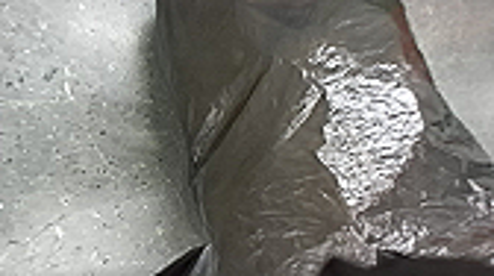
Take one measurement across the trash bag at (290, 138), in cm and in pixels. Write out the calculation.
Actual size: about 20.7 cm
Opposite edges: (189, 138), (471, 138)
Size in the image = 471 - 189 = 282 px
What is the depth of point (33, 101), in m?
0.258
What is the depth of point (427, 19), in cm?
58.7
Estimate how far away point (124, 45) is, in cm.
29.7
